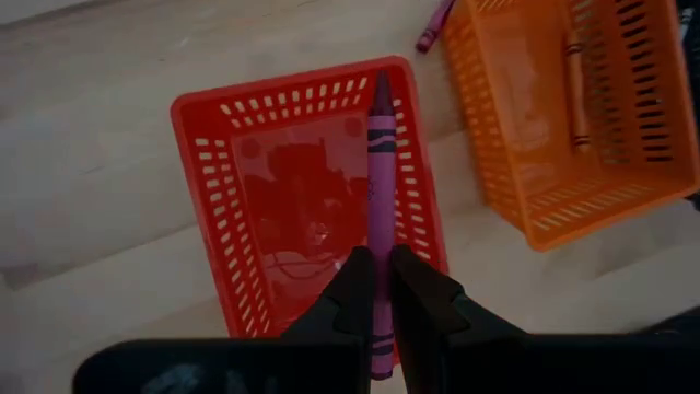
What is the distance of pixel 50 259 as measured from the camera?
0.683ft

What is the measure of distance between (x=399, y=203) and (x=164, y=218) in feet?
0.470

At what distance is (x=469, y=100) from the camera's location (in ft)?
0.712

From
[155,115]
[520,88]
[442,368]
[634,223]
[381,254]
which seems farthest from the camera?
[634,223]

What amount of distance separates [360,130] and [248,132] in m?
0.069

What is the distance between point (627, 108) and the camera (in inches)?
8.72

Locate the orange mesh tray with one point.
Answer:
(514, 143)

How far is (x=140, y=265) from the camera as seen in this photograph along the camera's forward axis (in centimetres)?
21.7

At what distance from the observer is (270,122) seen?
211mm

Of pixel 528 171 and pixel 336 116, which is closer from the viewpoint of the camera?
pixel 336 116

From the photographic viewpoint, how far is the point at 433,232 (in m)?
0.182

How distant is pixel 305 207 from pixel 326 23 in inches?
4.49

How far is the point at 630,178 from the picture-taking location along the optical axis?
22.8 centimetres

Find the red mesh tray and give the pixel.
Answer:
(209, 197)

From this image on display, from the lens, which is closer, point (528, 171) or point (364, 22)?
point (364, 22)

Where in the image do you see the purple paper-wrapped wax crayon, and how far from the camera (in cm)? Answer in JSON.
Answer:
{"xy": [380, 208], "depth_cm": 10.1}

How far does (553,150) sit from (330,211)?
163 millimetres

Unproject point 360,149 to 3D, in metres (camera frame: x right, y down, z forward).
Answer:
(0.005, -0.032, 0.227)

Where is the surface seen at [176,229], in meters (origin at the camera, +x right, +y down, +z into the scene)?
(-0.108, 0.018, 0.217)

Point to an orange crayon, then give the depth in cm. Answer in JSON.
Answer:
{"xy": [574, 81], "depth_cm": 23.5}

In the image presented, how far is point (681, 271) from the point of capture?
0.933 feet
